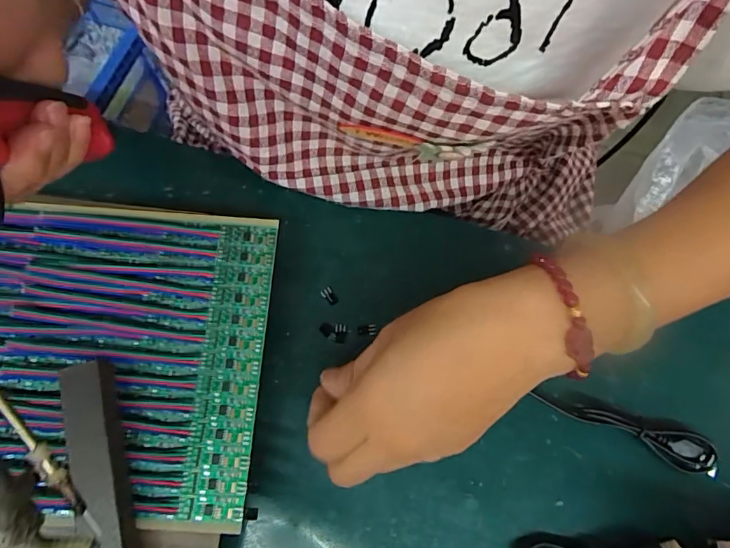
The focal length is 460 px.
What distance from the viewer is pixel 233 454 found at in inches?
9.52

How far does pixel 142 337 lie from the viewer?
25.7cm

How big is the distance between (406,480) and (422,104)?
0.683ft

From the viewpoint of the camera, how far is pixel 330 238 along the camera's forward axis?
0.304 metres

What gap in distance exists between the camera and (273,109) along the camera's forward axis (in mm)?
247

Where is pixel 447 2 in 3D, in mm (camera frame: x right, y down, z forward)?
(29, -93, 158)

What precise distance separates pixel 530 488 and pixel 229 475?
0.556 feet

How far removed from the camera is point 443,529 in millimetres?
260

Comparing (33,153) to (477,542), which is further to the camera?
(477,542)

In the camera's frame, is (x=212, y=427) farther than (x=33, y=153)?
Yes

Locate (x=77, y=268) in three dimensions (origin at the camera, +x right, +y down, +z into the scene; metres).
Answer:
(-0.159, -0.003, 0.264)

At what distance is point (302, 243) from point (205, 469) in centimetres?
14.2

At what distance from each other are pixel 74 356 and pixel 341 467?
0.154 metres

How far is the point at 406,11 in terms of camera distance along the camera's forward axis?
165mm

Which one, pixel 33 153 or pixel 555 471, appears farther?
pixel 555 471

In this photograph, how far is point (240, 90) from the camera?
0.760 ft

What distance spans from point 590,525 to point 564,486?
0.079 feet

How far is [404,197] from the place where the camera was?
29.3 cm

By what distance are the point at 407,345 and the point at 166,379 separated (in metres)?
0.135

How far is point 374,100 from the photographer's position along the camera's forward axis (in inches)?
7.80

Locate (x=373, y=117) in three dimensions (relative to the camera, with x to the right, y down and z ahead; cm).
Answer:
(0.4, -7.1, 20.9)

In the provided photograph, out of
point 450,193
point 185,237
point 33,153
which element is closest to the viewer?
point 33,153

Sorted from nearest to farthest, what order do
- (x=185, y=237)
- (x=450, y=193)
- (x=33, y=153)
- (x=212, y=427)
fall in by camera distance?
(x=33, y=153) < (x=212, y=427) < (x=185, y=237) < (x=450, y=193)
